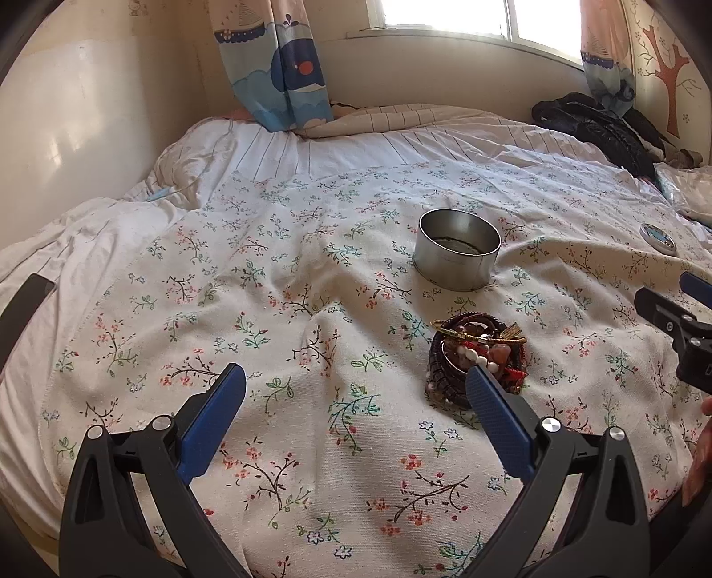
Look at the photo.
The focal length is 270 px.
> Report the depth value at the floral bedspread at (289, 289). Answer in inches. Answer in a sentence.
The floral bedspread at (289, 289) has a depth from the camera of 12.8 inches.
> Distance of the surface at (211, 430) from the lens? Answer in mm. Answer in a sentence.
Seen from the camera, the surface at (211, 430) lies at a depth of 75 millimetres.
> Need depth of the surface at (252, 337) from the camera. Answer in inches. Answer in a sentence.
In this image, the depth of the surface at (252, 337) is roughly 10.5 inches.
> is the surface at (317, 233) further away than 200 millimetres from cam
yes
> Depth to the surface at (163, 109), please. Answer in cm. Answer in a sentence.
Along the camera's viewing axis, the surface at (163, 109) is 64.7 centimetres out.
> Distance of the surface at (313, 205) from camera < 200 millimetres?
no
